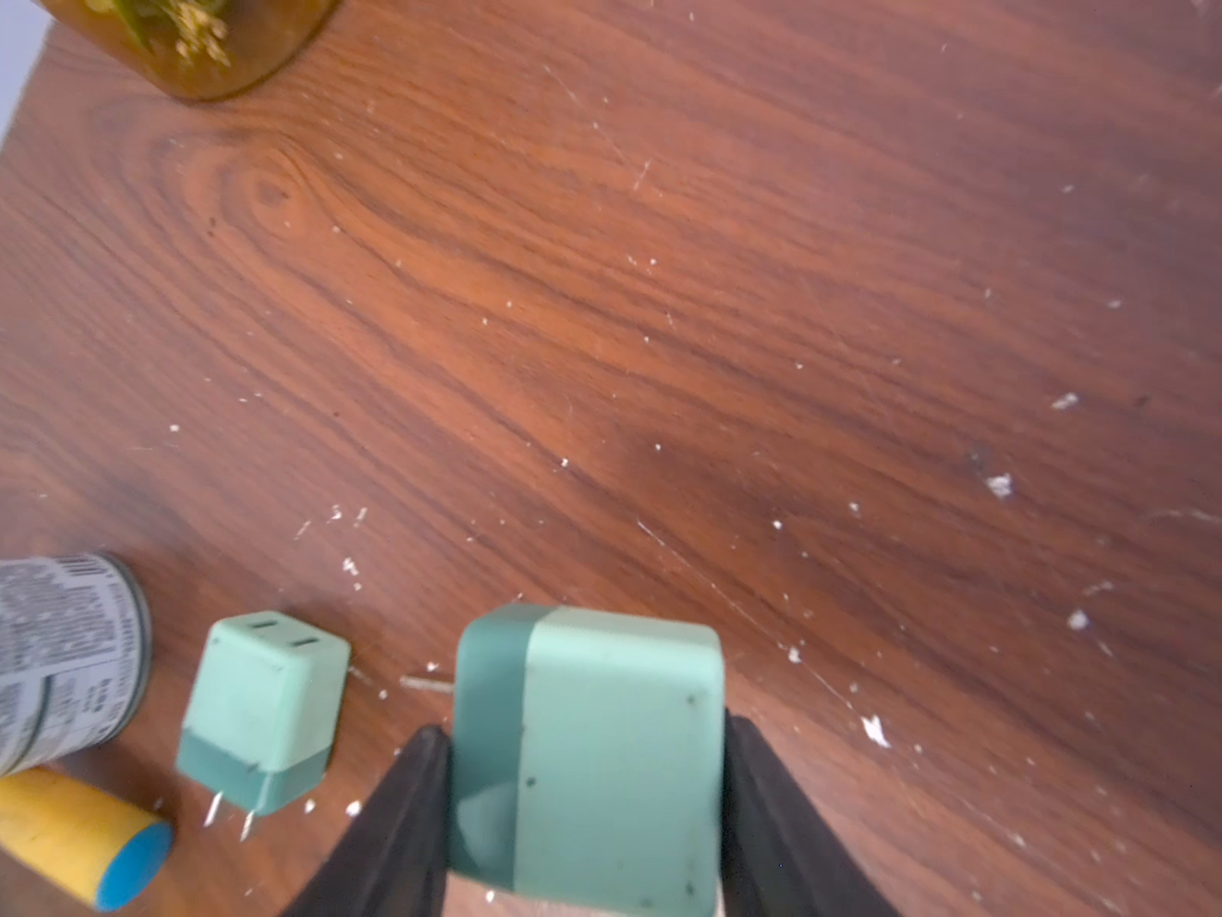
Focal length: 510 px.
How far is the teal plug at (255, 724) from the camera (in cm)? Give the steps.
Actual span ≈ 4.7 cm
Edge pixels: (188, 705), (330, 746)
Span in pixels = √((330 − 188)² + (746 − 705)²) = 148 px
Distance = focal length × actual span / span in pixels = 510 × 4.7 / 148 = 16.2 cm
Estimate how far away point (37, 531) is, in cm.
24.1
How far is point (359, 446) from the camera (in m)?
0.198
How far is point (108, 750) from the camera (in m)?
0.211
